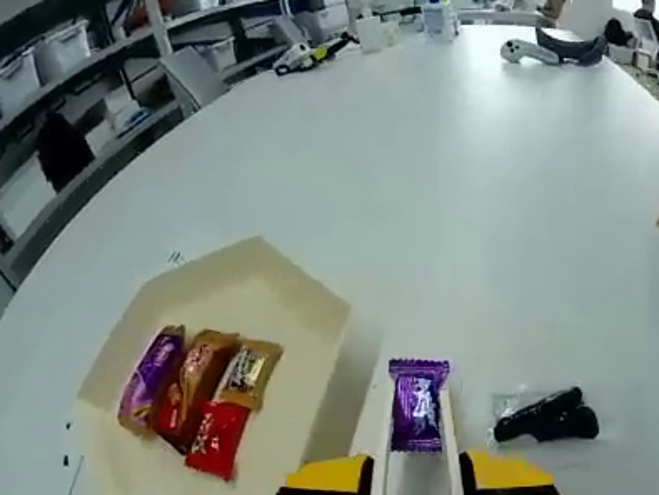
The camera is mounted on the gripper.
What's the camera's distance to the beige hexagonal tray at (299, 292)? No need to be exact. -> about 22 cm
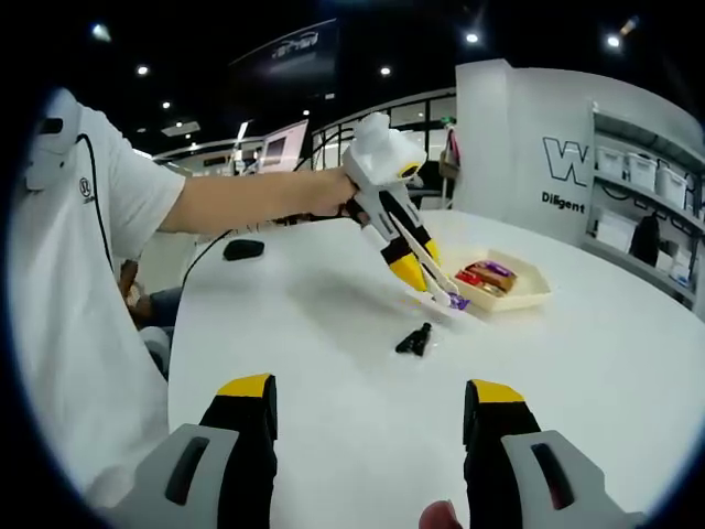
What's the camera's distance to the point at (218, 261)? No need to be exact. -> about 44 cm
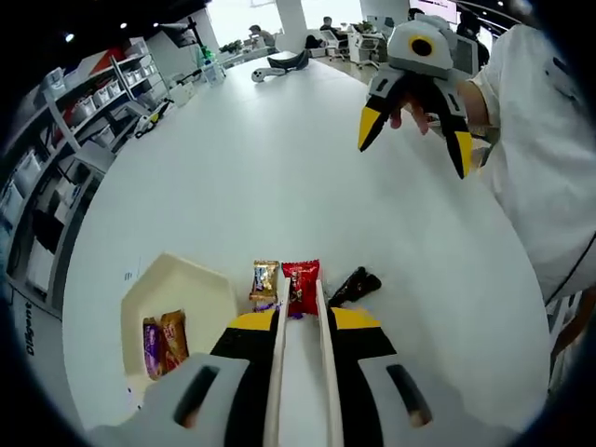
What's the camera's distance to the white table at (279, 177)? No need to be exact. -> about 27 cm
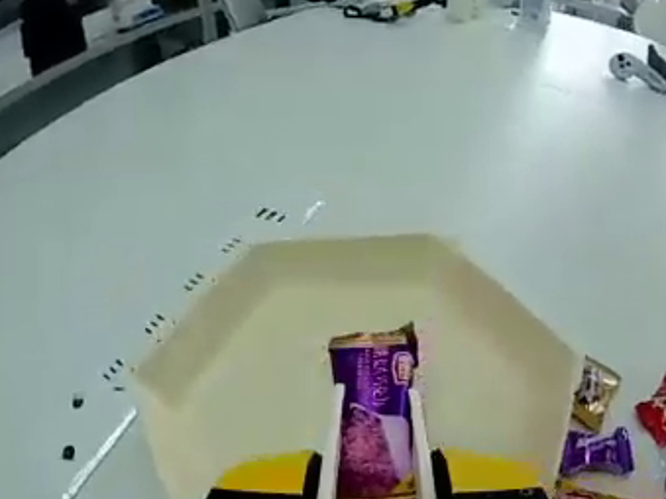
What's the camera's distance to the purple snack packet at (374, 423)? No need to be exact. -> about 13 cm
